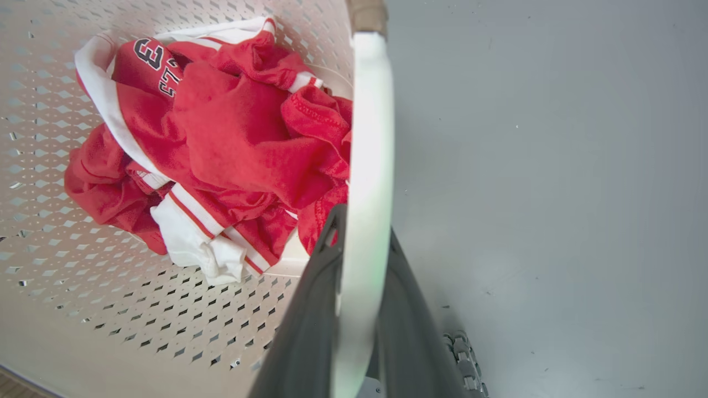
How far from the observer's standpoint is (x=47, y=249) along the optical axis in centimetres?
20.9

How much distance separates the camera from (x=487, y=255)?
25.1 centimetres

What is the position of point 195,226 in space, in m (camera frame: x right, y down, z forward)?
(-0.120, 0.023, 0.210)

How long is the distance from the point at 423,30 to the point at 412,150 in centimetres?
10.3

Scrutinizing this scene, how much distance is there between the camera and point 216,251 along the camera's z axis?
8.59 inches

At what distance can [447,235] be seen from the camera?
0.842 feet

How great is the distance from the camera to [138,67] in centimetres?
20.3

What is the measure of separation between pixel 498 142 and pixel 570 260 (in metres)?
0.122

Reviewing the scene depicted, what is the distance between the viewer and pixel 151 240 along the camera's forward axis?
0.238 meters

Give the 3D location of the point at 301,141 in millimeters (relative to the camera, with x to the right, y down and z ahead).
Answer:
(-31, -34, 169)

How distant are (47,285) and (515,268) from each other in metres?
0.379

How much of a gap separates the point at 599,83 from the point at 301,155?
0.241 m

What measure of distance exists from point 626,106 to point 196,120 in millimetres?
318

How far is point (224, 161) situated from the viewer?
0.169m

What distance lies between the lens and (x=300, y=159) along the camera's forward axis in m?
0.168

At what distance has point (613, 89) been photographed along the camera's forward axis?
0.685ft

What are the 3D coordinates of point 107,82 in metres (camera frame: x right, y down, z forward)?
(-0.166, -0.078, 0.182)

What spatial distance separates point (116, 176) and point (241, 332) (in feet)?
0.524
